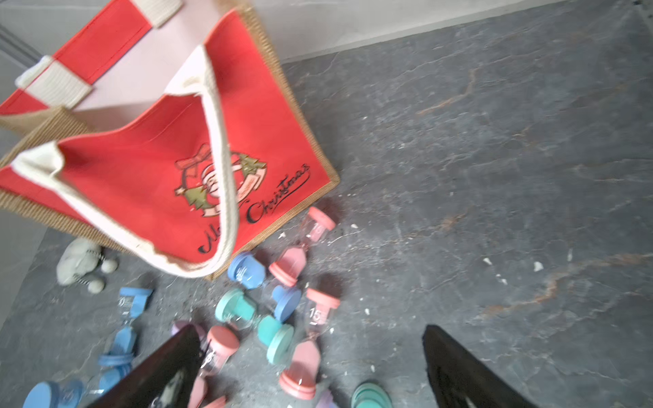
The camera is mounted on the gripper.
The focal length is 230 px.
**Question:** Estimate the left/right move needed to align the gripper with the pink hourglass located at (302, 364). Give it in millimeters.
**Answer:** 18 millimeters to the left

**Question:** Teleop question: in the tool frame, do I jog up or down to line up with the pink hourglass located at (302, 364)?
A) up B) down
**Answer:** B)

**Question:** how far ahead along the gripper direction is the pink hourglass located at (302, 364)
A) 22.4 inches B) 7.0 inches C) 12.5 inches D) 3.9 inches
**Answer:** D)

